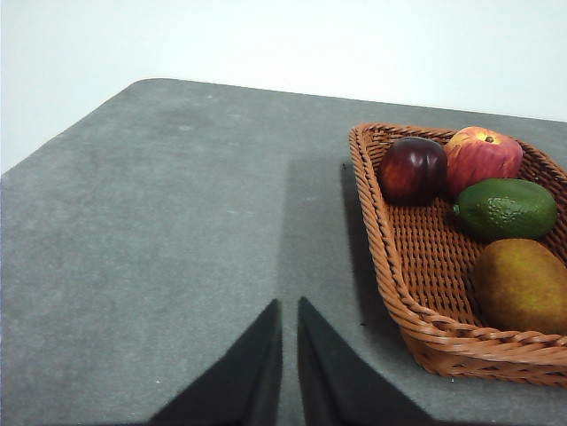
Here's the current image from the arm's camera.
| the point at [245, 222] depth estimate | 36.0 cm |
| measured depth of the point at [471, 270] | 31.9 cm |
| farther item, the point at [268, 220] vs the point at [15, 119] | the point at [15, 119] |
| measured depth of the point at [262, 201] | 39.4 cm |
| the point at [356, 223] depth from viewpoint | 37.5 cm |
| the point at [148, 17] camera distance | 64.1 cm |
